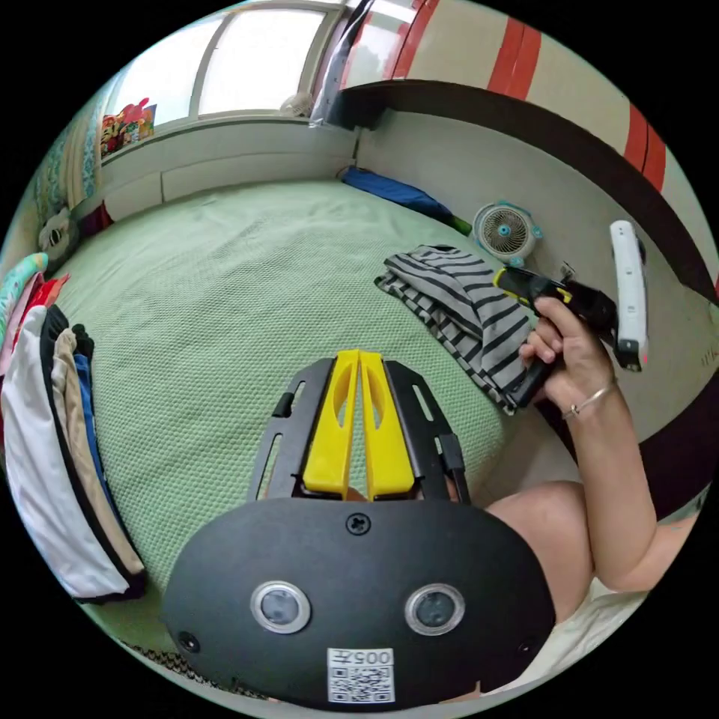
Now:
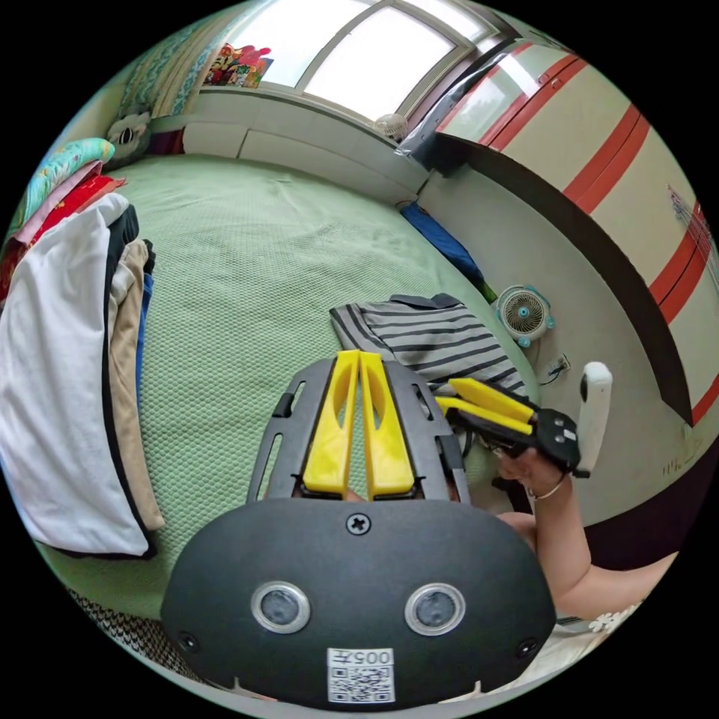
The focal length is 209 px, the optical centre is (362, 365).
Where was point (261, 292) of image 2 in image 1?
[180, 320]
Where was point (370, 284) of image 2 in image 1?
[302, 262]
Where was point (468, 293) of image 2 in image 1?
[437, 231]
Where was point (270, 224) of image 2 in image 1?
[191, 249]
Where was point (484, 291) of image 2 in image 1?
[457, 225]
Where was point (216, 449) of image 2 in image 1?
[163, 493]
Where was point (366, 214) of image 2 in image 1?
[299, 196]
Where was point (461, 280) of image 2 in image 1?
[425, 221]
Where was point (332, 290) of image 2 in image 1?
[256, 284]
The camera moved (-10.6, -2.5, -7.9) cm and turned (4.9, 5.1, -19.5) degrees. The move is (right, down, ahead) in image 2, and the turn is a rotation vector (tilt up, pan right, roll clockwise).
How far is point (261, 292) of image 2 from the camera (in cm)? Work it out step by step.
In image 1: (180, 320)
Lens distortion: too large to triangulate
Estimated depth: about 32.4 cm
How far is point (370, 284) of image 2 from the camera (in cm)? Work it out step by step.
In image 1: (302, 262)
Lens distortion: too large to triangulate
Estimated depth: about 49.2 cm
